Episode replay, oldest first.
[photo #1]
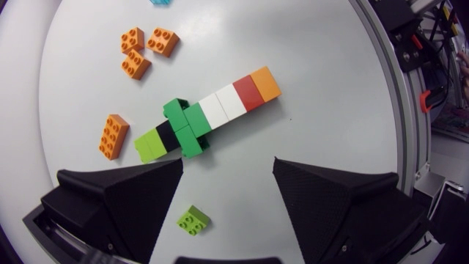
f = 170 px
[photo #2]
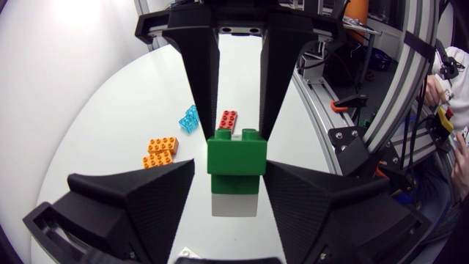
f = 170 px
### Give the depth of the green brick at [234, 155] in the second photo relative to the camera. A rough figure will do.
Depth: 9cm.

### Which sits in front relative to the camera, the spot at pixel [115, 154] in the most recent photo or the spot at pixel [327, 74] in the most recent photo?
The spot at pixel [115, 154] in the most recent photo sits closer.

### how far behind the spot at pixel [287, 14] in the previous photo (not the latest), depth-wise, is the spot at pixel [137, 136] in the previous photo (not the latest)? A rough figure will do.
About 3cm further away.

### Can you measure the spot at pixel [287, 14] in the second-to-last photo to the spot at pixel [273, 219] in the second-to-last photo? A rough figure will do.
It's about 27cm.

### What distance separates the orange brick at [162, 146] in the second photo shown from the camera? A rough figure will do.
32cm, roughly.

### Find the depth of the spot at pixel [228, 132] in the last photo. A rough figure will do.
Depth: 9cm.

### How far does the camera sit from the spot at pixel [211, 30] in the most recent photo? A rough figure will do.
Roughly 9cm from the viewpoint.

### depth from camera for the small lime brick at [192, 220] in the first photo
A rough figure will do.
I'd estimate 18cm.

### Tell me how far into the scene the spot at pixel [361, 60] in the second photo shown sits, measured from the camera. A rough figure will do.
Roughly 124cm.

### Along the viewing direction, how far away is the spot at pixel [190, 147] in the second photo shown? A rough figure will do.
Somewhere near 34cm.

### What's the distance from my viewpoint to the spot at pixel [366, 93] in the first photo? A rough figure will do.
Estimated at 16cm.

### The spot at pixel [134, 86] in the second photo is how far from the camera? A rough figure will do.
Its depth is about 58cm.

